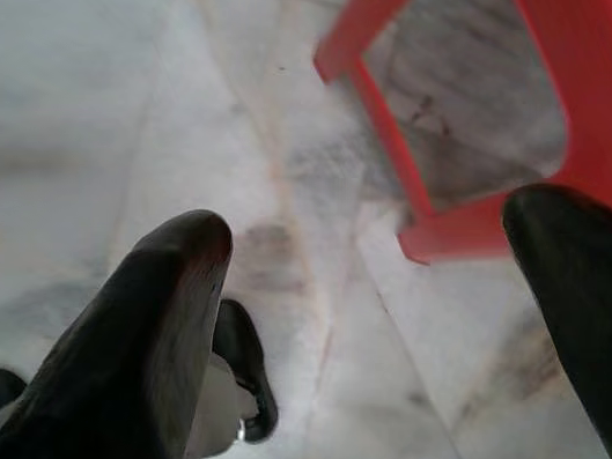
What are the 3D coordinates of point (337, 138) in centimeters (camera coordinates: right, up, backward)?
(4.3, 12.5, -64.5)

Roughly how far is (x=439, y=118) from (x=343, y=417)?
439 mm

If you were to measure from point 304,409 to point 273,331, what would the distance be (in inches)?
4.64

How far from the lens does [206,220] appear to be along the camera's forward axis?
9.4cm

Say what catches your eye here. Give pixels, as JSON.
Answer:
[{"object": "red plastic stool", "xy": [579, 106]}]

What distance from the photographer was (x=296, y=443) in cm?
64.9

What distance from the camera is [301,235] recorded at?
0.65 metres

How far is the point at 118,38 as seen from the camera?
0.61 metres

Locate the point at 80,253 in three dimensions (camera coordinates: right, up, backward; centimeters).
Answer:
(-29.9, -3.2, -61.9)

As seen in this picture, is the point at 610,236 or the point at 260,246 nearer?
the point at 610,236

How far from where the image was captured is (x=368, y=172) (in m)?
0.65

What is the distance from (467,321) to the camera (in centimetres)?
66.3

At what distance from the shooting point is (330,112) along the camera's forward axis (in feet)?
2.11

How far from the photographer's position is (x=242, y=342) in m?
0.62

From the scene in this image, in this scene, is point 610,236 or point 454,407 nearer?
point 610,236

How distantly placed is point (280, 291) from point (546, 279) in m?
0.57

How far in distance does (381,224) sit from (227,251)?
566 mm
